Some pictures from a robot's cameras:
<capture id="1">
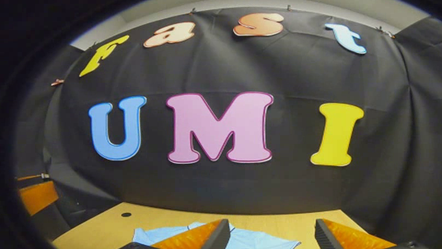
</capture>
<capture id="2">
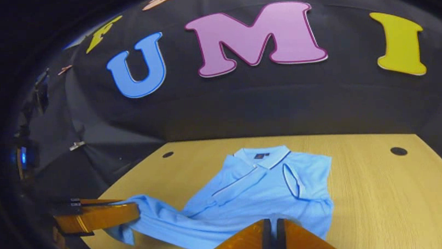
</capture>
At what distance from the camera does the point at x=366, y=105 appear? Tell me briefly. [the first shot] Maybe 46.4 cm.
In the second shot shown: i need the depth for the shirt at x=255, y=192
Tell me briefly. Somewhere near 35.1 cm.
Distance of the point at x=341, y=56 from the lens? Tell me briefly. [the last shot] The camera is 32.8 cm from the point at x=341, y=56.
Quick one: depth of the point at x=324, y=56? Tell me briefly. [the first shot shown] Estimated at 48.5 cm.
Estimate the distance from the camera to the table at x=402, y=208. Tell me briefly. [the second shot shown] Depth: 11.9 cm.
